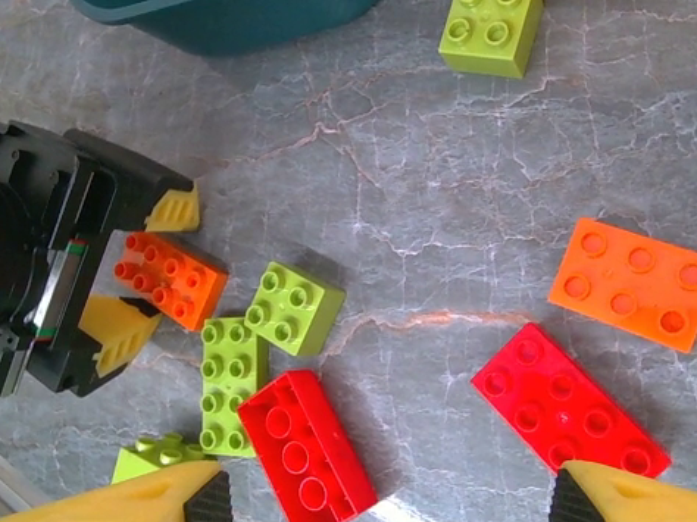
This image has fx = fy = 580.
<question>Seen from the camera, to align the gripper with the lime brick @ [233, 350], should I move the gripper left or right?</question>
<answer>Left</answer>
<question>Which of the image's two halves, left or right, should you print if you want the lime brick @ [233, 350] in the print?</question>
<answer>Left</answer>
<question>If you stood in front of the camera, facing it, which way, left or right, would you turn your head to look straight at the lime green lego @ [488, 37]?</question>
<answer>Left</answer>
